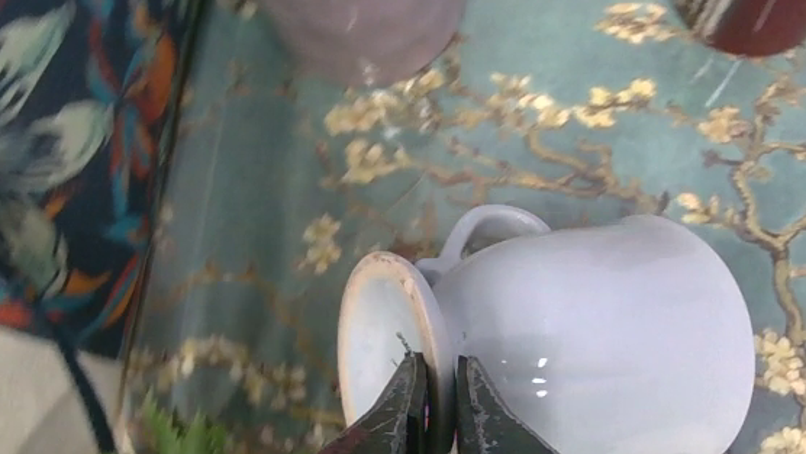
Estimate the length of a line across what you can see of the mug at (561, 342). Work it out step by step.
Physical size: about 12.2 cm
Edge pixels: (339, 327), (754, 356)
Size in the image = sqrt((754 - 339)^2 + (356 - 327)^2) = 416 px
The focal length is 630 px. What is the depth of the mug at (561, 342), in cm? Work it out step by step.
Depth = focal length * physical size / size in the image = 630 * 12.2 / 416 = 18.5 cm
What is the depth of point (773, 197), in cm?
25.4
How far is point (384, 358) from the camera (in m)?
0.165
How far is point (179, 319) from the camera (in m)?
0.265
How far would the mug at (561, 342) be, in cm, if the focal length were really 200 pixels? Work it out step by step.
Depth = focal length * physical size / size in the image = 200 * 12.2 / 416 = 5.9 cm
